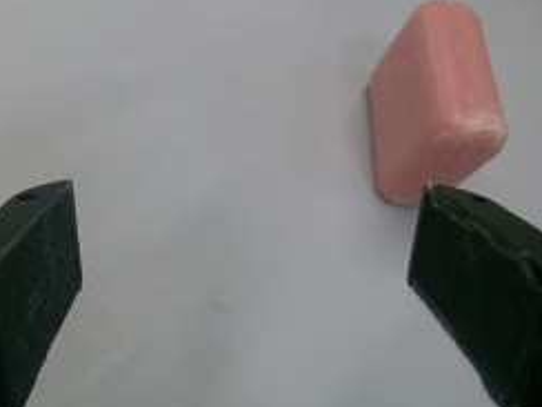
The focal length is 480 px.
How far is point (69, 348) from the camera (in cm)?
16.2
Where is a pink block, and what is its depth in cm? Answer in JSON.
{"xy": [436, 96], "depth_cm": 18.2}
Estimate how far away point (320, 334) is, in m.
0.183
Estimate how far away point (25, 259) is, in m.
0.083
